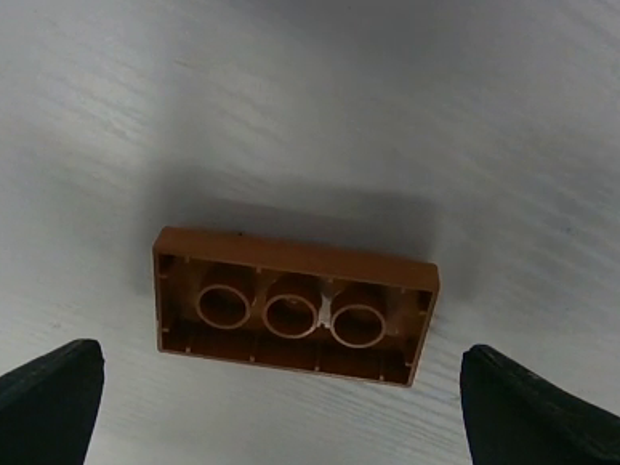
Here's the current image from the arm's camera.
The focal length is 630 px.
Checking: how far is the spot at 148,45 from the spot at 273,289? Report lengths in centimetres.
Approximately 5.9 cm.
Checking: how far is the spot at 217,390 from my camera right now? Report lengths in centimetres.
Approximately 17.6 cm.
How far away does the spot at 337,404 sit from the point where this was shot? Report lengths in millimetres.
Approximately 175 mm.
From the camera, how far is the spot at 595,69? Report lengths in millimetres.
Approximately 123 mm.
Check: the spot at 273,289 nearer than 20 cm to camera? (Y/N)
Y.
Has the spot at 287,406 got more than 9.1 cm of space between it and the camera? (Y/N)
Y.
